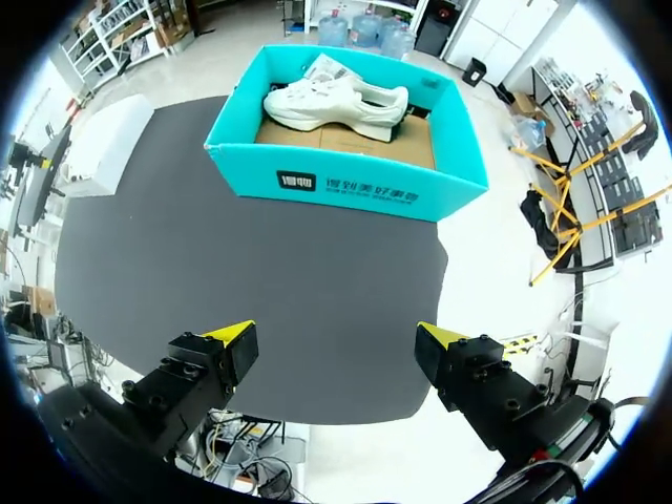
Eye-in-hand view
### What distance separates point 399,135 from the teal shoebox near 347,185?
~23.9 centimetres

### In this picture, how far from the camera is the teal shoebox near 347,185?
The depth is 31.7 centimetres.

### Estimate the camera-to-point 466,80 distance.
168.9 centimetres or so.

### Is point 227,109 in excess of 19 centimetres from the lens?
yes

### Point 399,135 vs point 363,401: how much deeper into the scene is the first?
It's 10.7 centimetres deeper.

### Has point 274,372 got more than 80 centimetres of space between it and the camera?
no

